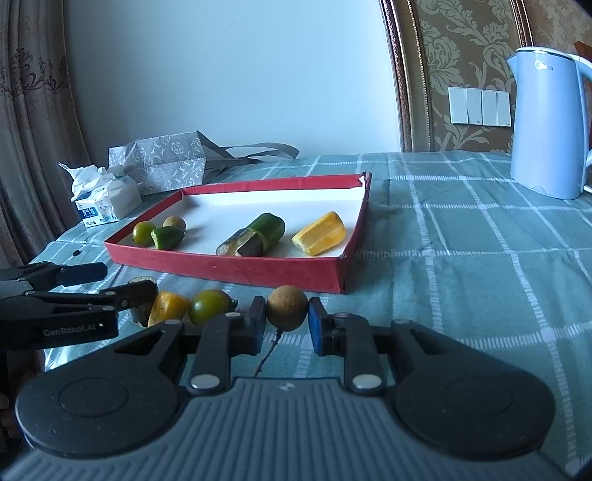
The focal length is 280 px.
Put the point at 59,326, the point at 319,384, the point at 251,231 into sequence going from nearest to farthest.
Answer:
the point at 319,384
the point at 59,326
the point at 251,231

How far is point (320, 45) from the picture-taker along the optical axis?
0.601m

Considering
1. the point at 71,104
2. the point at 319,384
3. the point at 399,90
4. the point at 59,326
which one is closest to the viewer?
the point at 319,384

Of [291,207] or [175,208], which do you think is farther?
[175,208]

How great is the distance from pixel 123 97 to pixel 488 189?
3.774 ft

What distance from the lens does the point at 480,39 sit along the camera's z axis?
400mm

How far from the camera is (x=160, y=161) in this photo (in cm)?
56.0

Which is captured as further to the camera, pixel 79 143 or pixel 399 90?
pixel 79 143

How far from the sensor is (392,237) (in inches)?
10.62

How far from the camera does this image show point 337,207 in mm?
348

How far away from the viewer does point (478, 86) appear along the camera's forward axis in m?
0.467

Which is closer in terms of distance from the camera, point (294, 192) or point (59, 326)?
point (59, 326)

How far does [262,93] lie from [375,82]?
0.317 metres

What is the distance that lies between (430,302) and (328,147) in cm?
63.5

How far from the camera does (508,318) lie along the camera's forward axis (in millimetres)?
147

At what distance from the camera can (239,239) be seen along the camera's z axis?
0.254 m

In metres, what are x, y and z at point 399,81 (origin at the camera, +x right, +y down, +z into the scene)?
(0.257, -0.350, 0.518)

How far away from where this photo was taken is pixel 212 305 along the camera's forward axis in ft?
0.605

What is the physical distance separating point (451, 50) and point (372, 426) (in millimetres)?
719

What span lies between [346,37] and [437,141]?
0.356m

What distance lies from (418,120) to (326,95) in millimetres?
255

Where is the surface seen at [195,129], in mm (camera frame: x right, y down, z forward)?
(-298, -350, 823)

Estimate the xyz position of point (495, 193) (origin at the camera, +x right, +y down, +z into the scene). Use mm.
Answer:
(299, -61, 309)
